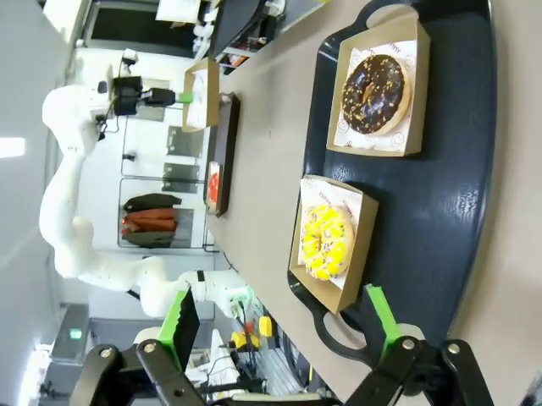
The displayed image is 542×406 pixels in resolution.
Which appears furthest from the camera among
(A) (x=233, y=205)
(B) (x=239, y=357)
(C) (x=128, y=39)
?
(C) (x=128, y=39)

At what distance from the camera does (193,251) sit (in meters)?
4.45

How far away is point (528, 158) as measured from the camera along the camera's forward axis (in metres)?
0.17

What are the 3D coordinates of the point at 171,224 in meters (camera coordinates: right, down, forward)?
(-1.400, 0.203, 4.144)

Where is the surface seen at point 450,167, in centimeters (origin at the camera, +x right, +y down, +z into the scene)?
(16.1, -3.9, 24.3)

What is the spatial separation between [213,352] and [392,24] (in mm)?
1335

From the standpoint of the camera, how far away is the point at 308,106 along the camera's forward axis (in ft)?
1.63

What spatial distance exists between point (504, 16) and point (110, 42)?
4.69m

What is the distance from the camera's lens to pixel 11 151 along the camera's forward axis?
2198 mm

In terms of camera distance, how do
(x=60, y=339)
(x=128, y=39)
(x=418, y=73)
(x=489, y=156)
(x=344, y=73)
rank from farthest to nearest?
1. (x=128, y=39)
2. (x=60, y=339)
3. (x=344, y=73)
4. (x=418, y=73)
5. (x=489, y=156)

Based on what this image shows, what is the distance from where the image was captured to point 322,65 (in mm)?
415

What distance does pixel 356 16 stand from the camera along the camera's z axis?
1.239ft

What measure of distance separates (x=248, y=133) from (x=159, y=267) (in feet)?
1.88

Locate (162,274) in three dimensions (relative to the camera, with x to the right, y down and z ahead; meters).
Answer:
(-0.378, 0.222, 1.001)

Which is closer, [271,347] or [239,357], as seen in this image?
[271,347]

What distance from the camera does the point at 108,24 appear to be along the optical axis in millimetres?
3411

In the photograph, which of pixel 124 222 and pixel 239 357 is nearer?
pixel 239 357

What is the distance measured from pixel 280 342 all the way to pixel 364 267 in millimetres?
613

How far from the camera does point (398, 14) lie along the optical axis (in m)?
0.29

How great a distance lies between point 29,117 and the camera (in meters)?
2.47

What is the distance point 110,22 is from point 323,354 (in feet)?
15.83

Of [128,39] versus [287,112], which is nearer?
[287,112]

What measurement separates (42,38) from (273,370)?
3.69 m
